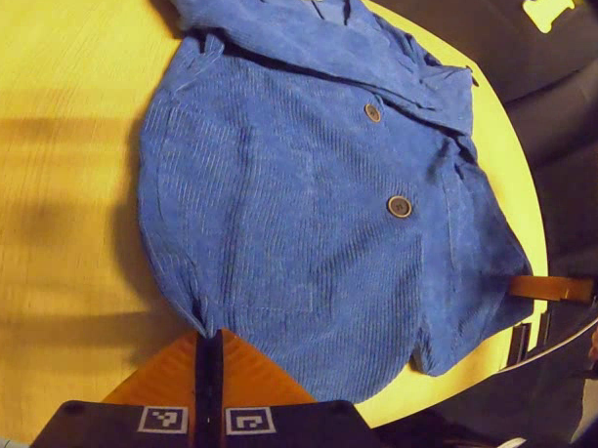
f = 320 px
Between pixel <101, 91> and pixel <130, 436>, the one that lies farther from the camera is pixel <101, 91>.
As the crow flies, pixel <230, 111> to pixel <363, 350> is twenty-three centimetres.
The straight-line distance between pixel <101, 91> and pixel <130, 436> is twenty-five centimetres.
